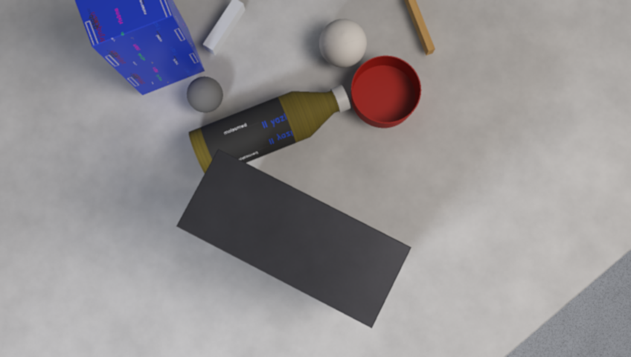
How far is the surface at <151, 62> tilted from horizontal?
90 degrees
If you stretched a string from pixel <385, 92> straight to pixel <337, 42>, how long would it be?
0.090 meters
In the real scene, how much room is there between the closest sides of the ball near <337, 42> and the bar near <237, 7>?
0.104 meters
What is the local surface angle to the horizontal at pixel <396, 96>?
0 degrees
